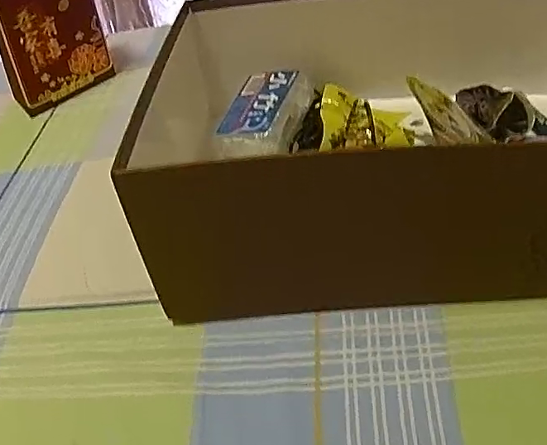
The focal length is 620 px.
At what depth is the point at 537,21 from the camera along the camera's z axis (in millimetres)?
476

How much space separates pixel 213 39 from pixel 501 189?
30.2 cm

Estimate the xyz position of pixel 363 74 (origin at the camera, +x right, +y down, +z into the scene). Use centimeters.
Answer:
(7.6, -13.0, 52.7)

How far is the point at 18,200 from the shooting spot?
515mm

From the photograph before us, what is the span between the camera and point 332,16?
0.491 metres

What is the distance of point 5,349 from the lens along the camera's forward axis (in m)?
0.388

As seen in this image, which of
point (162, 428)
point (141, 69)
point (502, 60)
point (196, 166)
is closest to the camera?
point (196, 166)

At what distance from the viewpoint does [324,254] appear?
33.8 cm

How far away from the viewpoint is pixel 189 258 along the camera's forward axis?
0.344m

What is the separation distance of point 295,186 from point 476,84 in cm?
29.5

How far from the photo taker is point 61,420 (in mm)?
338

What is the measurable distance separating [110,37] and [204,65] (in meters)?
0.288

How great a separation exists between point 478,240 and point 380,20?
0.244 meters

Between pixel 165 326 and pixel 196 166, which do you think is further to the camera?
pixel 165 326

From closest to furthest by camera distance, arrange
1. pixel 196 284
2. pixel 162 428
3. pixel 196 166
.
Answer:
pixel 196 166, pixel 162 428, pixel 196 284

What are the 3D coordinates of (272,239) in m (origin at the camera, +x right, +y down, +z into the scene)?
(-0.001, 0.009, 0.332)

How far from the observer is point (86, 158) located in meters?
0.545

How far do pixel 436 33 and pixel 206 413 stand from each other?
0.358 meters

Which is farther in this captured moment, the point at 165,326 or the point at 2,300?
the point at 2,300

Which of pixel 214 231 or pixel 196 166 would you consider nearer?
pixel 196 166

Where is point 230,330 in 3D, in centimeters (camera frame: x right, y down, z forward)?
(-2.7, 6.5, 37.2)

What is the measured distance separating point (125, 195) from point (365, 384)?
0.165m

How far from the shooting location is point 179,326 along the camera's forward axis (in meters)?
0.381
